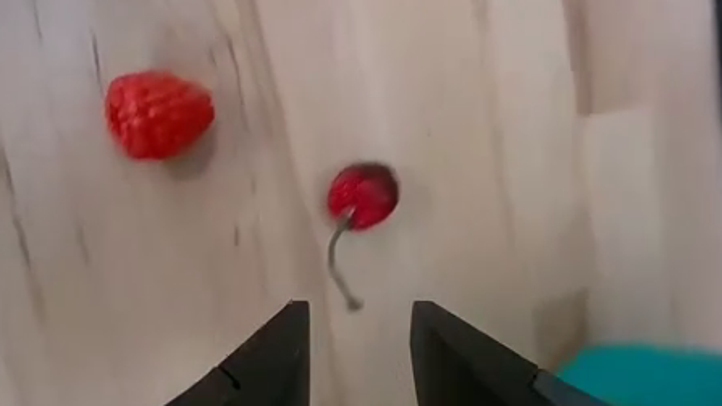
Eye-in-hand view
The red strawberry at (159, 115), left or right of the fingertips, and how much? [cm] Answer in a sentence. Seen from the wrist camera, the red strawberry at (159, 115) is offset from the fingertips by 5.0 centimeters to the left.
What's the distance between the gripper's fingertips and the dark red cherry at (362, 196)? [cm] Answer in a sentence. Measured at the fingertips, my distance to the dark red cherry at (362, 196) is 5.8 centimeters.
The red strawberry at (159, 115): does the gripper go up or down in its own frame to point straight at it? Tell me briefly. The gripper should go up.
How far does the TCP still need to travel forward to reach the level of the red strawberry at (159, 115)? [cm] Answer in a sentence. For the fingertips to be even with the red strawberry at (159, 115), the arm must advance 3.4 centimeters.
